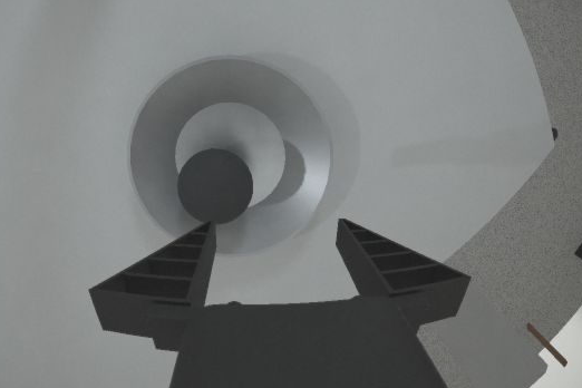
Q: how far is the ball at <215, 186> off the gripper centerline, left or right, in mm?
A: left 36
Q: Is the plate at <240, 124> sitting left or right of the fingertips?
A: left
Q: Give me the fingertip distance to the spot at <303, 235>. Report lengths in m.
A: 0.132
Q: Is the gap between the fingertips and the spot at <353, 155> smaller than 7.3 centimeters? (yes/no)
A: No
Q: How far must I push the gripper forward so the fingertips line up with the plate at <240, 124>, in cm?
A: 10.6
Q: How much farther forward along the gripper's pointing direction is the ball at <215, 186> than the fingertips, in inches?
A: 2.0
